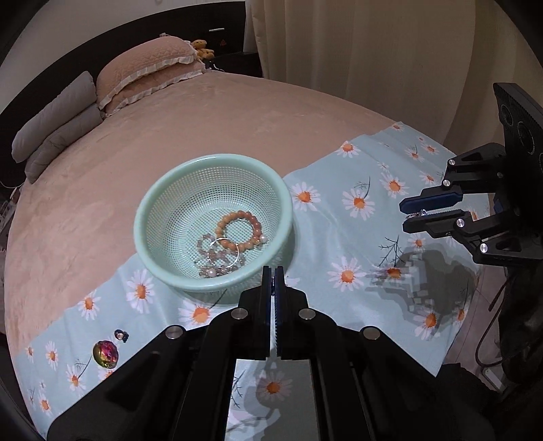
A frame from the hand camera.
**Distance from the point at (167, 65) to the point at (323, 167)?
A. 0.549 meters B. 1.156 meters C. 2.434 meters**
B

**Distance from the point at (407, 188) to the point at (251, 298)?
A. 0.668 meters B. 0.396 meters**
B

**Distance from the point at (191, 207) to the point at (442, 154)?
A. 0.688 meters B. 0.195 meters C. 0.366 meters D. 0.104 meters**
A

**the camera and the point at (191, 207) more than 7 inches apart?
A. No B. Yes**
B

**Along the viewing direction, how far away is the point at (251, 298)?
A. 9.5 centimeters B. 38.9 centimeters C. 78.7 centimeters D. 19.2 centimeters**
A

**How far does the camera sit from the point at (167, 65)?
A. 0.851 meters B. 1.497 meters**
A

